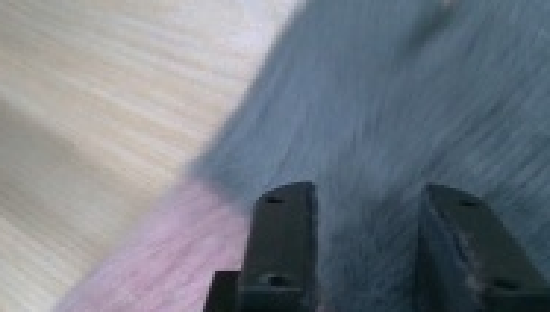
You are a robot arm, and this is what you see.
Prompt: How far is pixel (275,181) to the knitted grey-and-pink glove at (501,175)? Answer in centimetres. Reply in plain English.
Response: Somewhere around 5.5 centimeters.

Prompt: Can you see whether the knitted grey-and-pink glove at (501,175) or pixel (48,60) is farther from the camera? Reply in plain English.
Response: I think pixel (48,60).

Prompt: What's the length of the vector from pixel (48,60) to pixel (498,107)? Answer in centimetres. Reply in plain English.
Response: They're about 13.1 centimeters apart.

Prompt: Tell me the distance between pixel (69,69) and pixel (266,95). Answer in centimetres. Reply in plain English.
Response: It comes to 6.4 centimeters.

Prompt: How far does pixel (166,225) lie from the point of view of this shot? Answer in centimetres. Reply in plain English.
Response: 16.7 centimeters, roughly.

Prompt: At what distance from the camera does pixel (498,107) appear? Answer in centimetres. Reply in plain English.
Response: Looks like 13.5 centimeters.

